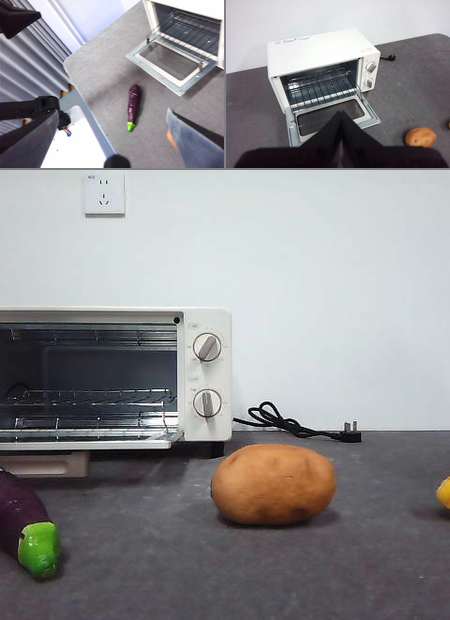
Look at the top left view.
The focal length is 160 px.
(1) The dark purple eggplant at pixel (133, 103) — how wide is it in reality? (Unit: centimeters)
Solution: About 4 cm.
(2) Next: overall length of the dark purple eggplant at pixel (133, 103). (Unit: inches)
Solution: Around 6 in, longest side.
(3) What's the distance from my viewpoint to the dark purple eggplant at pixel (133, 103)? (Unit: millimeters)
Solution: Roughly 527 mm.
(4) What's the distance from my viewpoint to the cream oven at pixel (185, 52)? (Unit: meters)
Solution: Somewhere near 0.55 m.
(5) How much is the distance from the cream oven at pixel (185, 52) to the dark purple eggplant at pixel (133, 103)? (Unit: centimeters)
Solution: It's about 26 cm.
